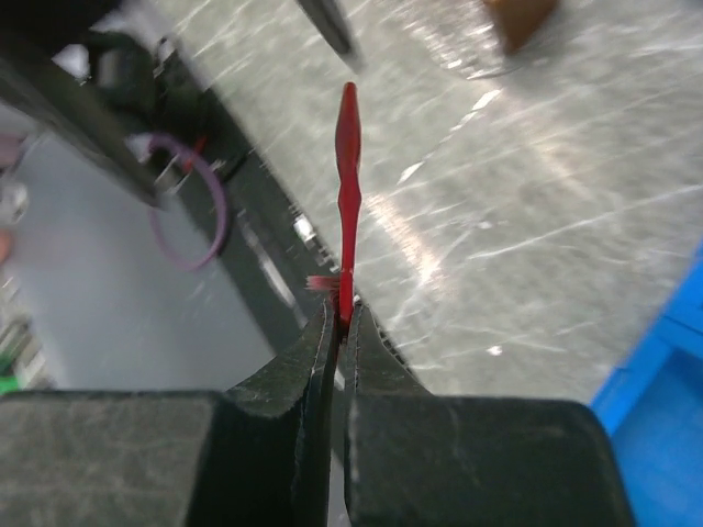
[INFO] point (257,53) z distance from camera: 50.3 centimeters
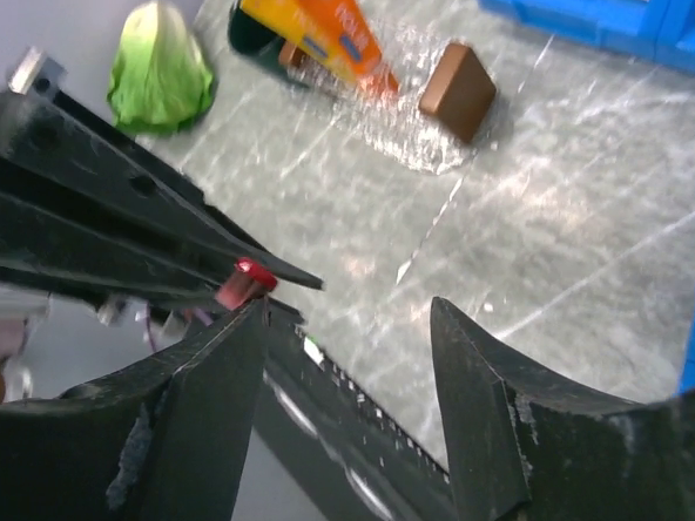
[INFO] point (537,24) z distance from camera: 36.7 centimeters
